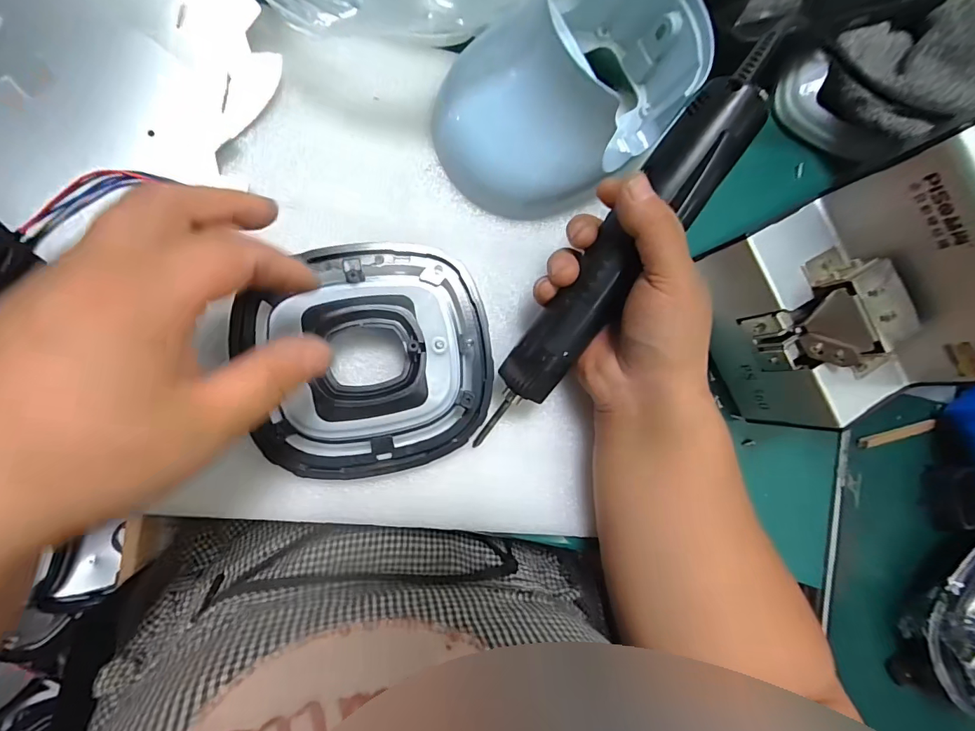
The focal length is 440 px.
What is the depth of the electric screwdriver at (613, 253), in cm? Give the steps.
Opposite edges: (776, 41), (476, 447)
Real size parallel to the image plane ~ 27.7 cm
Size in pixels = sqrt((776 - 476)**2 + (447 - 41)**2) = 505 px
Depth = focal length * real size / size in pixels = 440 * 27.7 / 505 = 24.1 cm
